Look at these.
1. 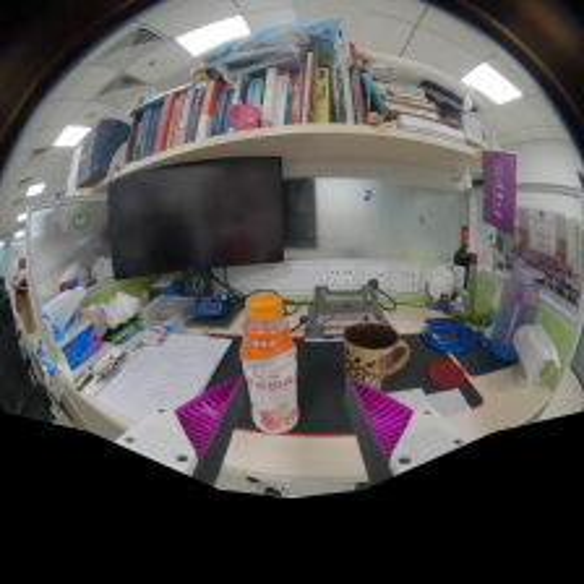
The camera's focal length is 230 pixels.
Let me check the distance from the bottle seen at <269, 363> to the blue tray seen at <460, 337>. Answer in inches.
about 19.3 inches
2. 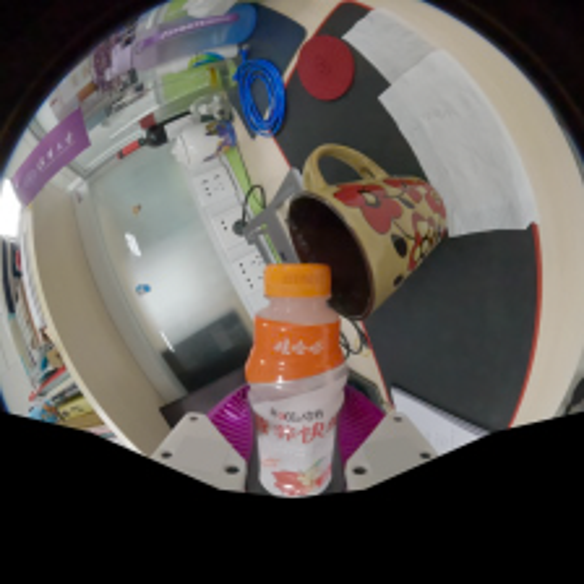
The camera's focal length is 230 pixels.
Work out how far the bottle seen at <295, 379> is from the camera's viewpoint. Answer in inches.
about 3.8 inches
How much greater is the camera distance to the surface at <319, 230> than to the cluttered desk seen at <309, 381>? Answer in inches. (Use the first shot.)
about 12.6 inches
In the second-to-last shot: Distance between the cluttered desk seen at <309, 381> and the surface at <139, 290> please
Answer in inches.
about 28.8 inches
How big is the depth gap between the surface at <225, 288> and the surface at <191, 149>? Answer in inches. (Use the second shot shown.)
about 6.8 inches
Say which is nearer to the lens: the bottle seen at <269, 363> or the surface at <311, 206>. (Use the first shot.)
the bottle seen at <269, 363>
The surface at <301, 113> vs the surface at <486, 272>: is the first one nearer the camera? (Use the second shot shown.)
no
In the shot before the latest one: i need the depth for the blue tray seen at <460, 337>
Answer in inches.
about 17.6 inches
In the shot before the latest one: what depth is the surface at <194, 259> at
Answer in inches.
about 25.5 inches
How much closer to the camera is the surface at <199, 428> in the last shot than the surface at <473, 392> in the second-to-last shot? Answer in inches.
7.8 inches
